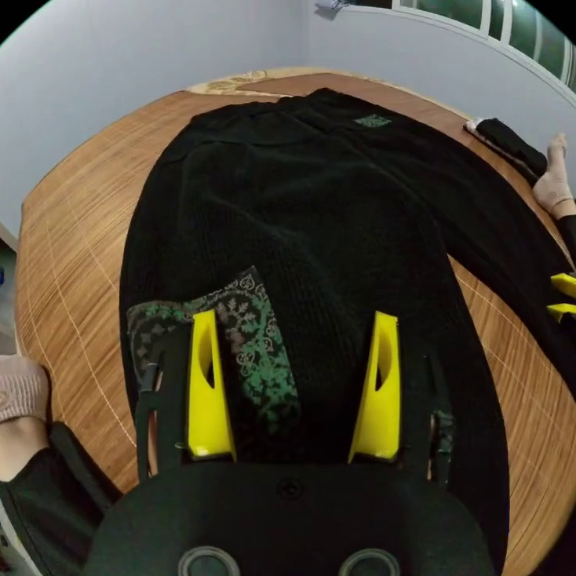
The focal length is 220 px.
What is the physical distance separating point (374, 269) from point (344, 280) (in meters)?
0.04

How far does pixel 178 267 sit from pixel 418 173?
433mm

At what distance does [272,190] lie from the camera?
30.2 centimetres

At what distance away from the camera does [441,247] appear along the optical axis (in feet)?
0.85

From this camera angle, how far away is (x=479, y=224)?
29.2 centimetres

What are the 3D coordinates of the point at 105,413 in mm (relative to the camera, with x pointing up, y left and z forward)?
(-129, 203, 166)

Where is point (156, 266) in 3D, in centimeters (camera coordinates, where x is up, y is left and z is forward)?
(2.9, 15.8, 24.0)

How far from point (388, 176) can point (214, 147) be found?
0.30 meters

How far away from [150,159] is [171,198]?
10.53 inches

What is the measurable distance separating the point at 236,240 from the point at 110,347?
0.20 m

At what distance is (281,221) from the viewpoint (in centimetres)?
27.6

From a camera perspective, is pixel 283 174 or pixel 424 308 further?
pixel 283 174

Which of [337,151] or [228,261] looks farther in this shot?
[337,151]

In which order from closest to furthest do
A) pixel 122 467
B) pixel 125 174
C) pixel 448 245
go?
1. pixel 122 467
2. pixel 448 245
3. pixel 125 174

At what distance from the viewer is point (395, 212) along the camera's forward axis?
28.1 cm

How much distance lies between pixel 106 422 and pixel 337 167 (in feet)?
1.53

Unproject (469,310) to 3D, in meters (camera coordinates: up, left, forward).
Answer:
(-0.022, -0.237, 0.229)

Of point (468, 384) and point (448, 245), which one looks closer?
point (468, 384)

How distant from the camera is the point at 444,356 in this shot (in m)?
0.20

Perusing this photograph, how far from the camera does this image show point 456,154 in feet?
1.29

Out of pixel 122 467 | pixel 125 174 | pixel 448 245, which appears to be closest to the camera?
pixel 122 467

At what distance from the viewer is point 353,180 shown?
30.5cm

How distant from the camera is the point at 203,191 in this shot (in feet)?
0.96
